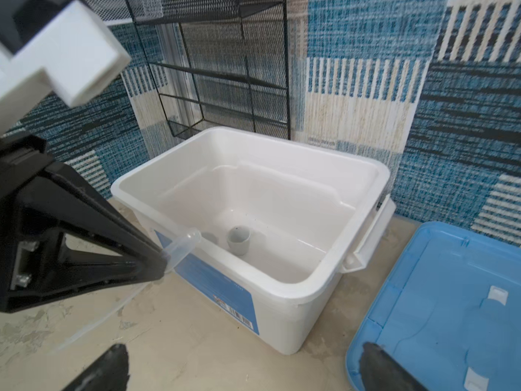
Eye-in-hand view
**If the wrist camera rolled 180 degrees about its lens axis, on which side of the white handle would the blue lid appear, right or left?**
left

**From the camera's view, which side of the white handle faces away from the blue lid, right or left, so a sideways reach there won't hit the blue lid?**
left

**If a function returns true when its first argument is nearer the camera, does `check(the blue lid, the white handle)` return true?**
no

